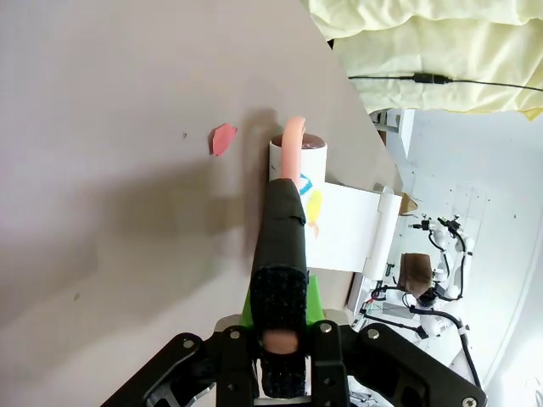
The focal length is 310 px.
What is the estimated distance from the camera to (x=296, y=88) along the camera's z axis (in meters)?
0.25

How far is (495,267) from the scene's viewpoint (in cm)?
323.3

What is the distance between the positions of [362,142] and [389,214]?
212mm

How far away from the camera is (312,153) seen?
0.744 ft

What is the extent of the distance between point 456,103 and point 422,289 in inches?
25.12

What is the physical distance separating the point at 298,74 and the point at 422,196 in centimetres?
392.0

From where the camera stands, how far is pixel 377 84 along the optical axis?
546 mm

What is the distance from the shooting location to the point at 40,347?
0.10 meters

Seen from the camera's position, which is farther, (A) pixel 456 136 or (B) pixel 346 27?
(A) pixel 456 136

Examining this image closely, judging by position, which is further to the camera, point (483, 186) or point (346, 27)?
point (483, 186)

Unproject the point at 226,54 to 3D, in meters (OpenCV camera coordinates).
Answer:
(-0.030, -0.098, 0.162)

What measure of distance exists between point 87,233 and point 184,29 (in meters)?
0.11

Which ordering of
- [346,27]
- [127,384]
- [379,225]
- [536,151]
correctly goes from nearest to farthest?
1. [127,384]
2. [379,225]
3. [346,27]
4. [536,151]

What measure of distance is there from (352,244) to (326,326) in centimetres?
26.7

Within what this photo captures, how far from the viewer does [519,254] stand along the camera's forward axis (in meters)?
3.07

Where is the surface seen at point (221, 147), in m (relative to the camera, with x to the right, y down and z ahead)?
(-0.035, -0.044, 0.182)

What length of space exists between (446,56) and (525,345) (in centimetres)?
381.0

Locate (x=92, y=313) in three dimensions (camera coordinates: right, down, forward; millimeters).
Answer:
(-88, 45, 122)

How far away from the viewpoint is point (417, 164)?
371.1 cm

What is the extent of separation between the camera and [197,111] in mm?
156

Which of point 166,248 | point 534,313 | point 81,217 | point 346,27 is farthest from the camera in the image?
point 534,313

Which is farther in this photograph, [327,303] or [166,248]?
[327,303]

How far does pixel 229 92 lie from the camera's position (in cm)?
17.5
